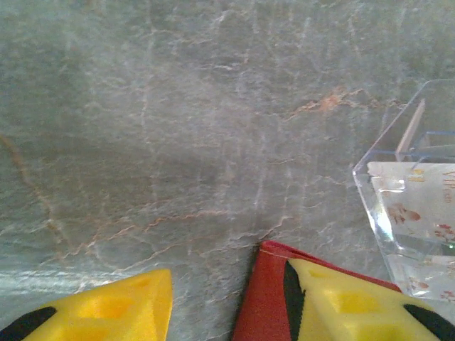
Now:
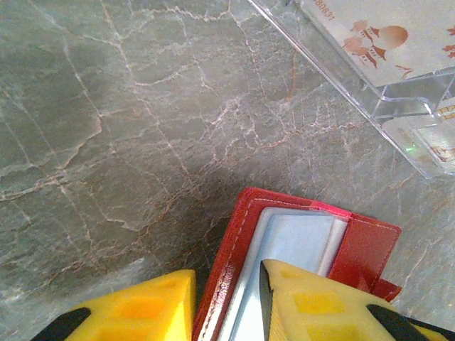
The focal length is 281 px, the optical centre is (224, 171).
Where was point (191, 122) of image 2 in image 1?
[311, 230]
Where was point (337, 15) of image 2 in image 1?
[389, 196]
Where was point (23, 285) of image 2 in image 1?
[216, 295]
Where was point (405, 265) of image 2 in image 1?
out of view
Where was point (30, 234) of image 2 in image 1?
[233, 268]
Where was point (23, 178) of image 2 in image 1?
[246, 239]
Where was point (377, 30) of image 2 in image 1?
[406, 210]
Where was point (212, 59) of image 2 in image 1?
[331, 201]
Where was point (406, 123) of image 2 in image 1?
[401, 259]
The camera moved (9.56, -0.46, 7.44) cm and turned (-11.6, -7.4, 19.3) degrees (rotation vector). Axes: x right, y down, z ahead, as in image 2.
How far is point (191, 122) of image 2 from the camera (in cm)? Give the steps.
Same point in image 1: (311, 230)
Lens distortion: small
Without the rotation = (311, 230) rotated by (11.6, 7.4, -19.3) degrees = (357, 135)
Disparity in x = 357 − 191 = 166 px
Pixels from centre = 357 − 224 = 133 px
Depth = (focal length × move right − pixels from centre × move ahead) / disparity = (281 × 9.56 − 133 × 7.44) / 166 = (2686.36 − 989.52) / 166 = 1696.84 / 166 = 10.2 cm
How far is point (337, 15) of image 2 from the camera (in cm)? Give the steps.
Same point in image 1: (389, 196)
Lens distortion: small
Without the rotation = (389, 196) rotated by (11.6, 7.4, -19.3) degrees = (435, 70)
Disparity in x = 435 − 337 = 98 px
Pixels from centre = 435 − 224 = 211 px
Depth = (focal length × move right − pixels from centre × move ahead) / disparity = (281 × 9.56 − 211 × 7.44) / 98 = (2686.36 − 1569.84) / 98 = 1116.52 / 98 = 11.4 cm
